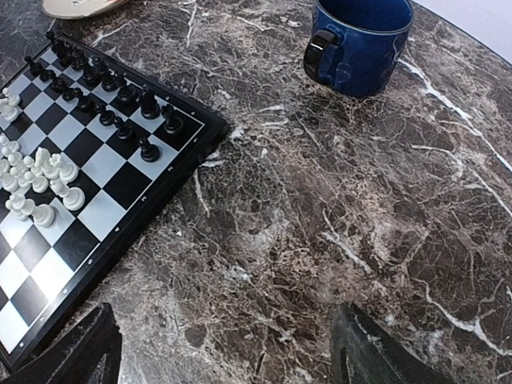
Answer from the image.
How far is the board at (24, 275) from where the fingertips are? 0.213 meters
In a straight line, how far is the dark blue cup from the fingertips? 0.303 meters
